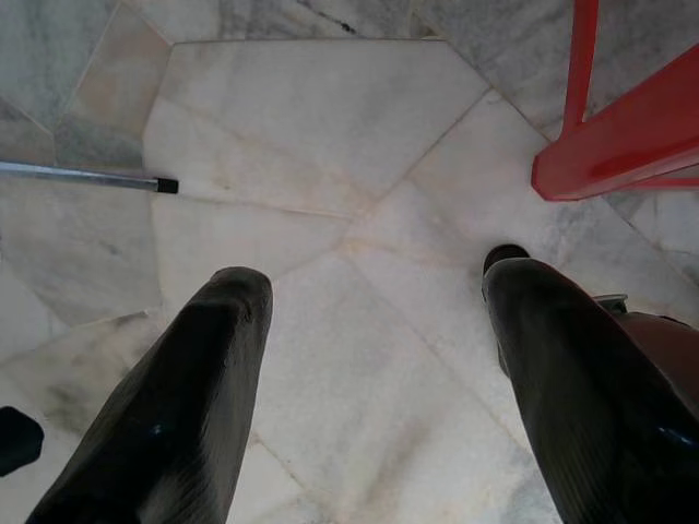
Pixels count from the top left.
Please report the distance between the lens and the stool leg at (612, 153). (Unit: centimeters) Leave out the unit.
39.3
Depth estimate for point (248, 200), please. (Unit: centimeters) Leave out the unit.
67.9
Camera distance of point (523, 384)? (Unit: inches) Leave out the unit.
3.3
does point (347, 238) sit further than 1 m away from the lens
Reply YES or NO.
NO
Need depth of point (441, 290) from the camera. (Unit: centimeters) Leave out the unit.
64.0
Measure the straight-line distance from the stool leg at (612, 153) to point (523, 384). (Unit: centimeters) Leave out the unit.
38.5
